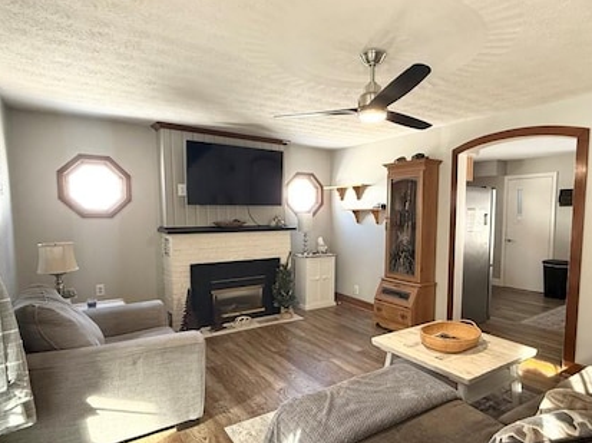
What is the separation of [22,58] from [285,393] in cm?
283

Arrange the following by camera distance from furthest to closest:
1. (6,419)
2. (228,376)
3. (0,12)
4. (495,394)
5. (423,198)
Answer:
(423,198) → (228,376) → (495,394) → (0,12) → (6,419)

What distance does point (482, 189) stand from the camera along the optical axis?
14.2 feet

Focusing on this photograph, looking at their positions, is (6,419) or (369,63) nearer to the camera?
(6,419)

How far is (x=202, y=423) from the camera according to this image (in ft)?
7.79

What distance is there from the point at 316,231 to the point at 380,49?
144 inches

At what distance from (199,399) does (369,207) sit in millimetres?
3434

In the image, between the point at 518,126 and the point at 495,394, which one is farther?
the point at 518,126

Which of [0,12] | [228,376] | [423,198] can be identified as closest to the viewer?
[0,12]

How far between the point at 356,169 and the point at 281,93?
2.47 metres

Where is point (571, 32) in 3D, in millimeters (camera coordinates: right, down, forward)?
(1450, -984, 1894)

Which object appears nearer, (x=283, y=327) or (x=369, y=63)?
(x=369, y=63)

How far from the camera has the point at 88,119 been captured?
162 inches

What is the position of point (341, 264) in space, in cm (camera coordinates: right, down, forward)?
(72, 67, 554)

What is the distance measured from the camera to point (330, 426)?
4.60 feet

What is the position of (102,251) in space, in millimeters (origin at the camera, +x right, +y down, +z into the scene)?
(-2045, 347, 4199)

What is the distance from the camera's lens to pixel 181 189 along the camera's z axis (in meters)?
4.39

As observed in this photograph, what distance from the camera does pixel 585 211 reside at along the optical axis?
287 cm

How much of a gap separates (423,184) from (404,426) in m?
2.98

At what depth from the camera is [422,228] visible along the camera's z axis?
399 centimetres

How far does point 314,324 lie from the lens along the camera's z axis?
14.5ft

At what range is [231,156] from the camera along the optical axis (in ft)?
15.1

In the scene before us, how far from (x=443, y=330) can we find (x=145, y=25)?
2.55 metres
